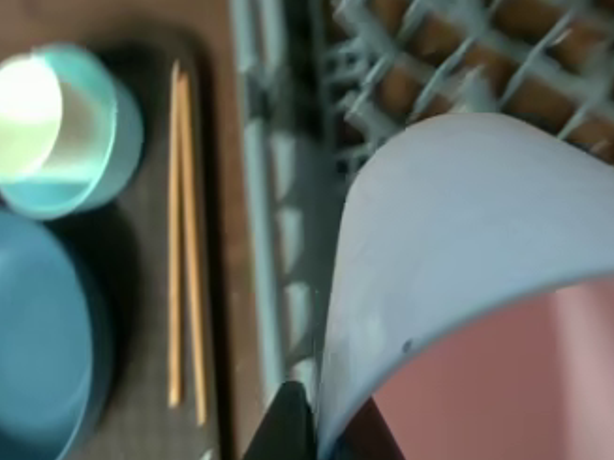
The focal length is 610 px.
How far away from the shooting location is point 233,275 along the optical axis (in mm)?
414

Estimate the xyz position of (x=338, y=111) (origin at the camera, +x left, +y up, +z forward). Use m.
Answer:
(-0.020, 0.073, 0.375)

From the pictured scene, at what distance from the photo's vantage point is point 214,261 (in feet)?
1.380

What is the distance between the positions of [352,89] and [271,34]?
0.223ft

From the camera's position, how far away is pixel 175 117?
16.99 inches

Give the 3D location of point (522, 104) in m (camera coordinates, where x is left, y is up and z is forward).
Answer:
(-0.121, 0.070, 0.338)

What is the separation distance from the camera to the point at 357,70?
368 millimetres

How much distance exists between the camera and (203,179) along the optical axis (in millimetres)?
428

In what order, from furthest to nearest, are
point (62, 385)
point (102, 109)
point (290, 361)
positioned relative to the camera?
1. point (62, 385)
2. point (102, 109)
3. point (290, 361)

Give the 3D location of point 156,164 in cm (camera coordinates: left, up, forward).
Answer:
(10.9, 4.8, 44.1)

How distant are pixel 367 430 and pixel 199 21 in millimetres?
412

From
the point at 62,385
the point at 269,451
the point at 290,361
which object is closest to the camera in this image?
the point at 269,451

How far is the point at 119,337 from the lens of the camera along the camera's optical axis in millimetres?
446

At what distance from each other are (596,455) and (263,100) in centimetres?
23.5

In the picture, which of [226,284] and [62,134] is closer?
[62,134]

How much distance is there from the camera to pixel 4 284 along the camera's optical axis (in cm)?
49.2

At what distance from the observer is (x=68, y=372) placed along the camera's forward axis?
46.1 centimetres

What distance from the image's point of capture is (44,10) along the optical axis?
502 millimetres

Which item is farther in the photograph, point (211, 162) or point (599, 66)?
point (211, 162)

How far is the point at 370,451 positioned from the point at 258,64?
0.269 meters

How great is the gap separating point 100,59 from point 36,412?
0.277m

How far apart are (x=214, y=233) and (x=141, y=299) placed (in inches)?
2.95

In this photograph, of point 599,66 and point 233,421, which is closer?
point 599,66
